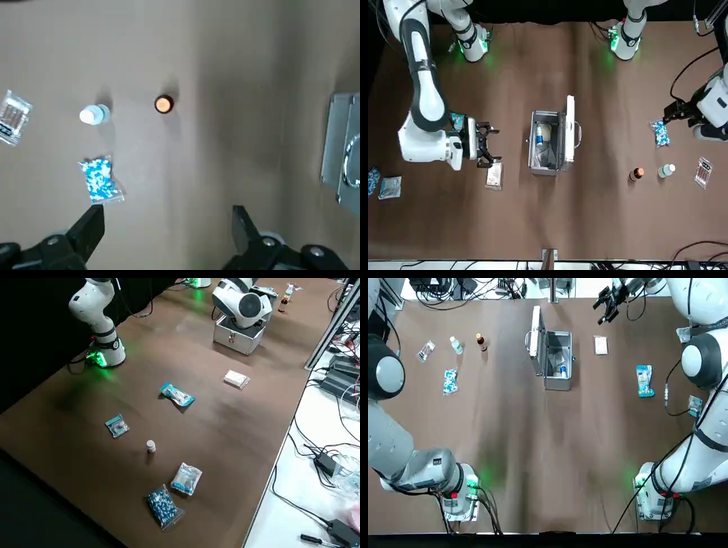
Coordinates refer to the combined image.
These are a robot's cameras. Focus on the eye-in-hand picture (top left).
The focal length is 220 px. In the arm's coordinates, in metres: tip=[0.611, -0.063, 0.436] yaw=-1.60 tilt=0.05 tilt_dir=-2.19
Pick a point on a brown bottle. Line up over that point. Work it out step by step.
Brown bottle: pixel (163, 103)
Going straight down, the gripper lands at: (174, 132)
Gap right in the picture ≈ -0.020 m
Gap up in the picture ≈ 0.075 m
Picture right, in the arm's axes = (cos(yaw), sin(yaw)) = (cos(-1.60), sin(-1.60)) = (-0.029, -1.000)
Picture up, in the arm's axes = (-sin(yaw), cos(yaw)) = (1.000, -0.029)
Move = gap right * picture right + gap up * picture up = -0.020 * (-0.029, -1.000) + 0.075 * (1.000, -0.029) = (0.076, 0.018) m
Goal = tip + move = (0.611, -0.063) + (0.076, 0.018) = (0.687, -0.045) m
Distance to move = sqrt(0.076^2 + 0.018^2) = 0.078 m
Lined up before moving (within 0.02 m)? 0.078 >= 0.02, so no
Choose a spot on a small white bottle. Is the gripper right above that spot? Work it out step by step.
Small white bottle: pixel (94, 114)
Going straight down, the gripper lands at: (174, 132)
Gap right in the picture ≈ -0.178 m
Gap up in the picture ≈ 0.052 m
Picture right, in the arm's axes = (cos(yaw), sin(yaw)) = (cos(-1.60), sin(-1.60)) = (-0.029, -1.000)
Picture up, in the arm's axes = (-sin(yaw), cos(yaw)) = (1.000, -0.029)
Move = gap right * picture right + gap up * picture up = -0.178 * (-0.029, -1.000) + 0.052 * (1.000, -0.029) = (0.057, 0.176) m
Goal = tip + move = (0.611, -0.063) + (0.057, 0.176) = (0.668, 0.113) m
Distance to move = sqrt(0.057^2 + 0.176^2) = 0.185 m
Lined up (within 0.02 m)? 0.185 >= 0.02, so no
